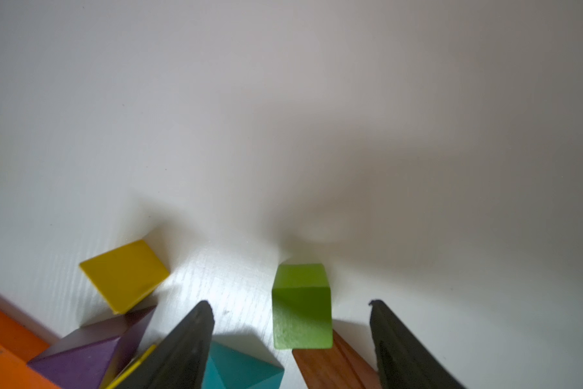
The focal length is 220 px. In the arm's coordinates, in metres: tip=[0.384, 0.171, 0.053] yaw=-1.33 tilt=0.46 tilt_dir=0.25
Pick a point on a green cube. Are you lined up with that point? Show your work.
Green cube: pixel (301, 289)
Going straight down, the gripper lands at: (288, 296)
Offset right in the image ≈ 0.006 m
Offset up in the image ≈ 0.004 m
Image right, in the arm's axes = (cos(yaw), sin(yaw)) = (cos(-1.33), sin(-1.33)) = (0.238, -0.971)
Image up, in the arm's axes = (-sin(yaw), cos(yaw)) = (0.971, 0.238)
Move = offset right × image right + offset up × image up = 0.006 × (0.238, -0.971) + 0.004 × (0.971, 0.238) = (0.005, -0.005) m
Target = tip + move = (0.384, 0.171) + (0.005, -0.005) = (0.389, 0.166) m
Distance to move = √(0.005² + (-0.005)²) = 0.007 m
Lined up (within 0.02 m)? 0.007 < 0.02, so yes
